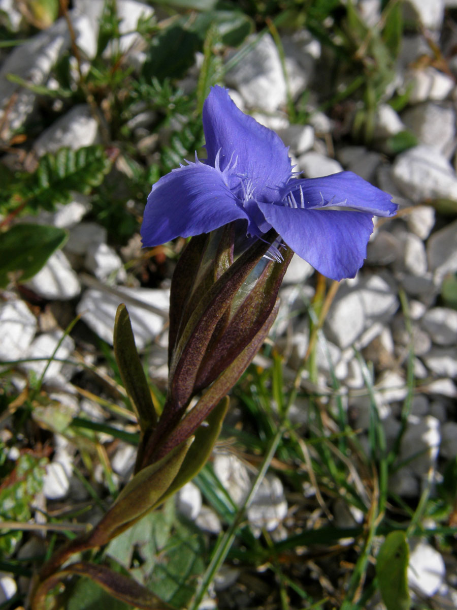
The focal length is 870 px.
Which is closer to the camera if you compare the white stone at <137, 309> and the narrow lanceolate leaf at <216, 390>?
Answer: the narrow lanceolate leaf
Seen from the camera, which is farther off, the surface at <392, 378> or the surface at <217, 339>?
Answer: the surface at <392, 378>
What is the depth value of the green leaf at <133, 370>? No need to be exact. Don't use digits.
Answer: six inches
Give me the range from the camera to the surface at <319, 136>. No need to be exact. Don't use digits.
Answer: ten inches
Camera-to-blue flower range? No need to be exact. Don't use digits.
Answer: six inches
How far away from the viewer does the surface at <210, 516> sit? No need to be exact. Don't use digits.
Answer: eight inches
